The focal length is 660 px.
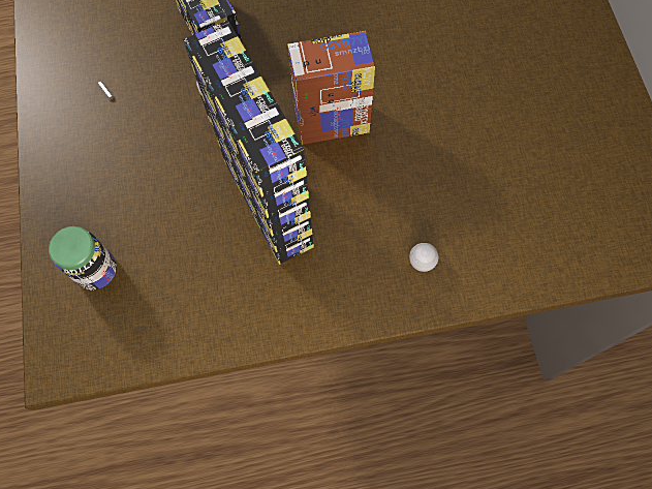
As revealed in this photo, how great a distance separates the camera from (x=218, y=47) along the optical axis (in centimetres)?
72.3

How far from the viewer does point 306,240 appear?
2.980 ft

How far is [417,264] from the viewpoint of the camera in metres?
0.90

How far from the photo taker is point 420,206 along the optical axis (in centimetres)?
96.8

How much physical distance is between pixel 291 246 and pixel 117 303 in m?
0.26

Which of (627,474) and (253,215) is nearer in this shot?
(253,215)

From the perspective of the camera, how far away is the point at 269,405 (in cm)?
173.9

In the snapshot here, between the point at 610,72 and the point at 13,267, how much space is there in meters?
1.61

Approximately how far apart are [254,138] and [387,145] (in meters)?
0.36

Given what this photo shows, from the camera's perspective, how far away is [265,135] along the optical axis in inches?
26.89

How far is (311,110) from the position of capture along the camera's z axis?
921 mm

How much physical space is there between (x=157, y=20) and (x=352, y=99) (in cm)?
40.0

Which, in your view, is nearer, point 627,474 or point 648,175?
point 648,175

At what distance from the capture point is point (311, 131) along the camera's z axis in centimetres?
97.6

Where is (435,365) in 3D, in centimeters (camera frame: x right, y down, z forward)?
(29.1, 32.1, 176.8)

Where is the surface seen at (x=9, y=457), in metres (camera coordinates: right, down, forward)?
(-0.813, 0.547, 1.704)

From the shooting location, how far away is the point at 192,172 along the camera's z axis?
39.12 inches

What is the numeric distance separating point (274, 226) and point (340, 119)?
231mm

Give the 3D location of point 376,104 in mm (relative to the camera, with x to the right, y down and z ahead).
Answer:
(78, -216, 1029)

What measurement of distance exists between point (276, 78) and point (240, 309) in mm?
379
